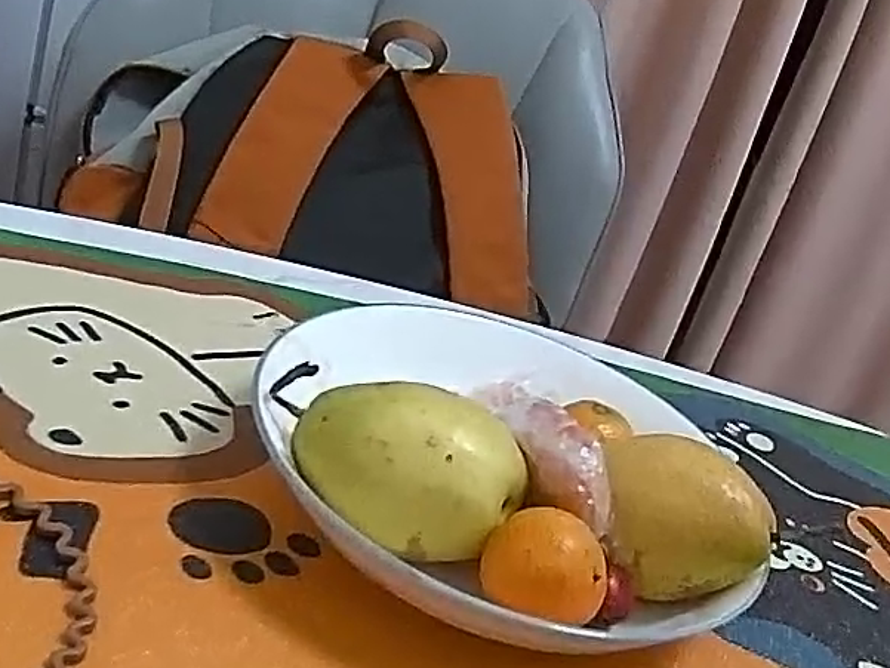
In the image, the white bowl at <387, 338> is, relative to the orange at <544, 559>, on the left.
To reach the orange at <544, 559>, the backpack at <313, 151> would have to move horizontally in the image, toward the right.
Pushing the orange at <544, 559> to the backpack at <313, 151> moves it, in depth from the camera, farther
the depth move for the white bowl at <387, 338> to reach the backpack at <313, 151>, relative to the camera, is farther
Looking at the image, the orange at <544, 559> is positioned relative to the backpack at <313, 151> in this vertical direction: down.
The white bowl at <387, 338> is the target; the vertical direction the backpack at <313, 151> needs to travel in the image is down.
